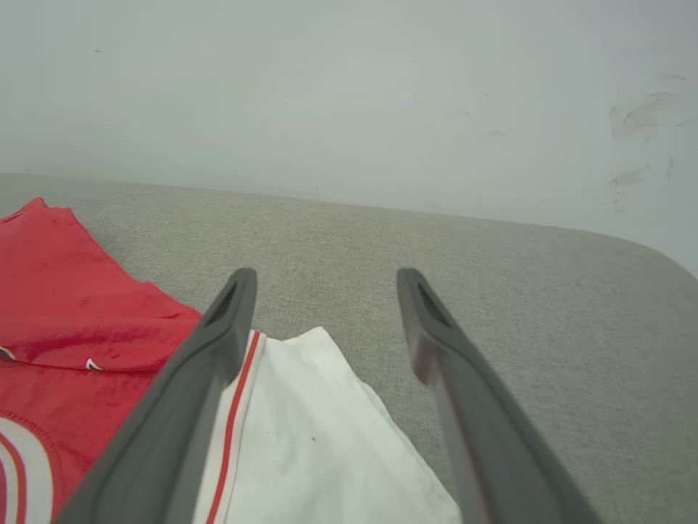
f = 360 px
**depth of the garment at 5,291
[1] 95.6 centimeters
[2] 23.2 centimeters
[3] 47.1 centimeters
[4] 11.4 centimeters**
2

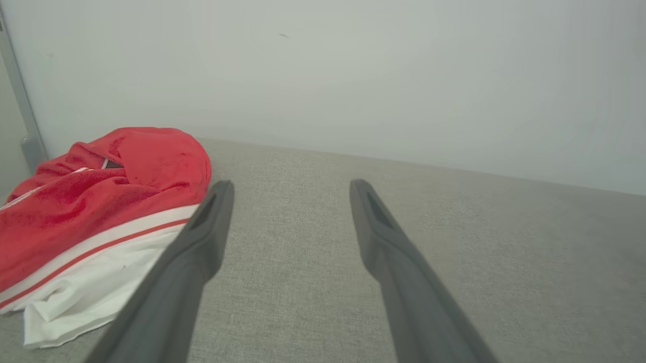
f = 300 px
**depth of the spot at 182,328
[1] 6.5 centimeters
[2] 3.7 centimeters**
1

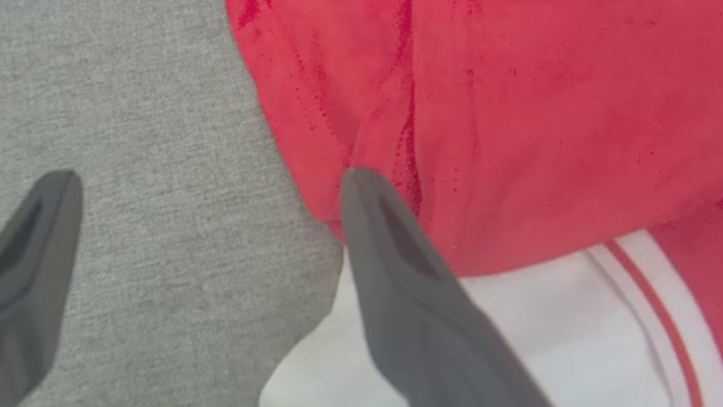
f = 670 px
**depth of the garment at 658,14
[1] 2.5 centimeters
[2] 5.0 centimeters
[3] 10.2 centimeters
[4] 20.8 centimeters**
4

